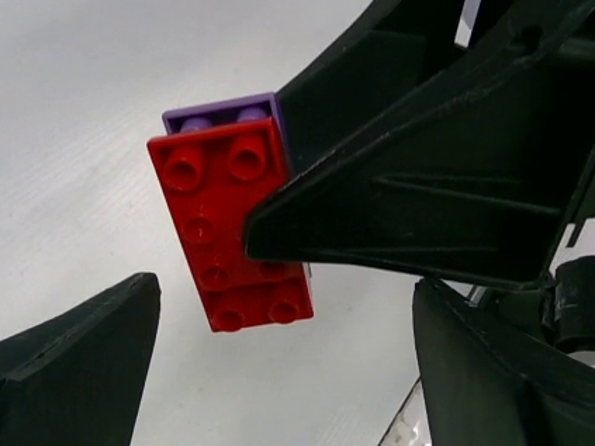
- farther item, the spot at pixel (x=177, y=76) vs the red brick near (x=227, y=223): the spot at pixel (x=177, y=76)
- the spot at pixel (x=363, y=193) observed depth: 136mm
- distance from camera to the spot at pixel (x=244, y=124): 135mm
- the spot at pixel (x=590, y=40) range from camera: 123mm
